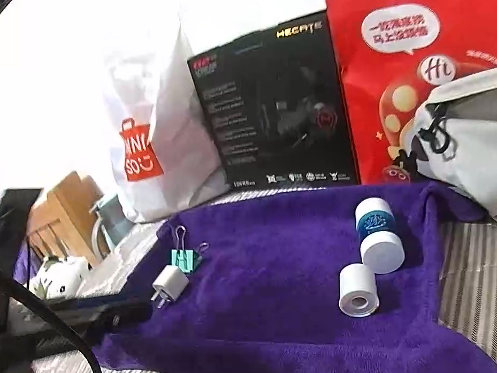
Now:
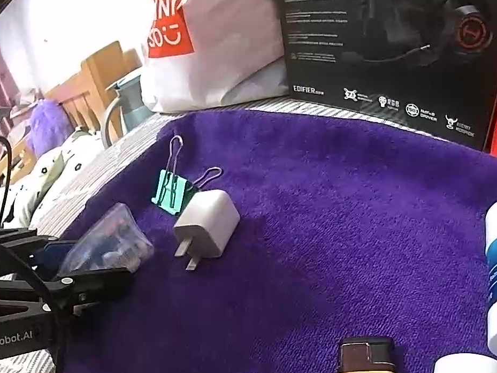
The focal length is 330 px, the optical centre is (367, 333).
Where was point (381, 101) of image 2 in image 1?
[291, 178]
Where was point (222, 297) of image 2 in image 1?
[233, 297]
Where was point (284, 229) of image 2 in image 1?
[254, 262]
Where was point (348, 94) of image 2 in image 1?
[270, 179]
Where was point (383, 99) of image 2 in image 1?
[292, 176]
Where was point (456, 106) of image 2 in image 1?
[334, 166]
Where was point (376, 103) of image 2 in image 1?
[288, 179]
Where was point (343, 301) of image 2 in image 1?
[295, 278]
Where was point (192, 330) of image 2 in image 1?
[220, 316]
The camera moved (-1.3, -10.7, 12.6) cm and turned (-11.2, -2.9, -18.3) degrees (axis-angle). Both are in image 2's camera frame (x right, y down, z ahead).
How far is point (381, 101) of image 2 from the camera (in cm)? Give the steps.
In image 1: (291, 178)
Lens distortion: too large to triangulate
Depth ≈ 23.1 cm
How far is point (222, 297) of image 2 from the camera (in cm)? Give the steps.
In image 1: (233, 297)
Lens distortion: too large to triangulate
Depth ≈ 15.5 cm
